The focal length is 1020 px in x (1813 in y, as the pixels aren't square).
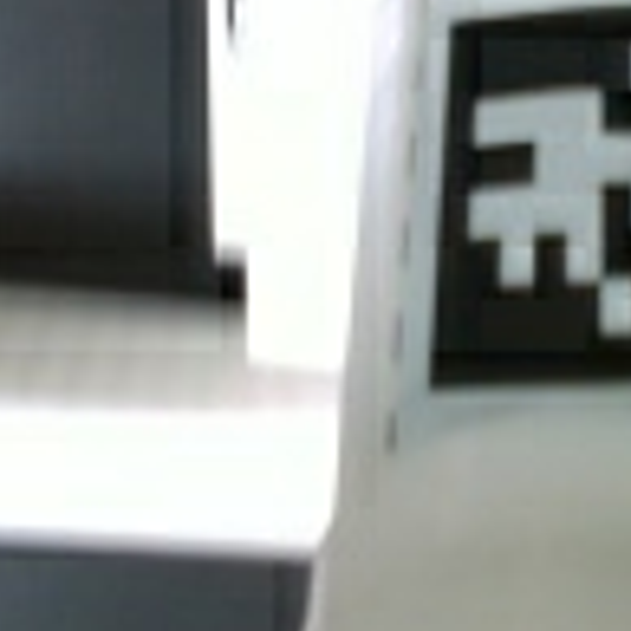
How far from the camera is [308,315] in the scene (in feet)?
0.795

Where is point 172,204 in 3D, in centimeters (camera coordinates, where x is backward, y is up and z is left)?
(-26.6, 1.6, 3.5)

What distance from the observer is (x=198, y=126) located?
0.260 metres

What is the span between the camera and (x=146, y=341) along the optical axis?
0.824 feet

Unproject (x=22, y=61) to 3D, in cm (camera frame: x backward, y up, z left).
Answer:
(-25.8, 3.4, 6.8)

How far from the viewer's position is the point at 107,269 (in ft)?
0.895

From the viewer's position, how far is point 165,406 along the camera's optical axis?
0.246m

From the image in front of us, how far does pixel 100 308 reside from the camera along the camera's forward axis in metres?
0.261

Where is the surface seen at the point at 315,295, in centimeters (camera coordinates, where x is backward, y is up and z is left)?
(-24.0, 0.3, 0.0)

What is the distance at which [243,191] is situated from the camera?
23.9 cm

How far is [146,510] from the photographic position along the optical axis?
257 mm

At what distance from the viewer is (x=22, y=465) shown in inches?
9.97

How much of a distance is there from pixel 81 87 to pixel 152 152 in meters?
0.018
